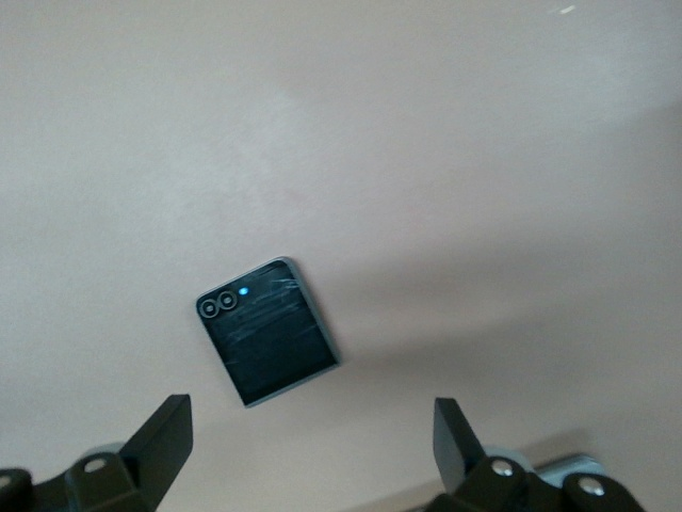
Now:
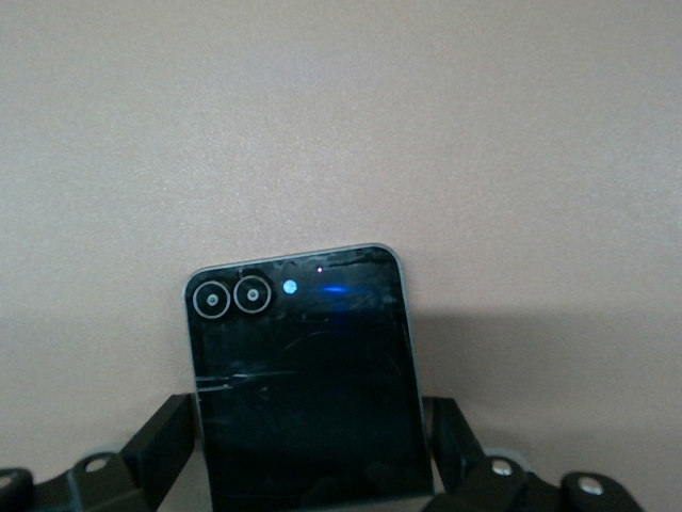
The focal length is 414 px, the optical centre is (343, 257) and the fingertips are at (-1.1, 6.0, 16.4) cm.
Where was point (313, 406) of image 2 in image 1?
[273, 345]
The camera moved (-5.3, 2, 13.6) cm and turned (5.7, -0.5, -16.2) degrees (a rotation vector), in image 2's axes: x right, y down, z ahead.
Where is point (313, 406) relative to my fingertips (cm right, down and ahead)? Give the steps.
In image 1: (273, 345)
Lens distortion: small
Corrected for the turn = (273, 345) rotated by (-5.7, 0.5, 16.2) degrees = (247, 365)
Disparity in x = 247 − 313 = -66 px
Pixels from centre = 247 − 343 = -96 px
Depth = (focal length × move right − pixels from centre × move ahead) / disparity = (414 × (-5.3) − (-96) × 13.6) / (-66) = (-2194.2 − (-1305.6)) / (-66) = -888.6 / (-66) = 13.5 cm
Right of the camera = (x − centre x) × depth / focal length = (313 − 343) × 13.5 / 414 = -1.0 cm
Down from the camera = (y − centre y) × depth / focal length = (406 − 257) × 13.5 / 414 = 4.9 cm
Offset = (right, down, depth) − fingertips = (-1.0, 4.9, 13.5) − (-1.1, 6.0, 16.4) = (0.1, -1.1, -2.9) cm
Between the fingers? maybe
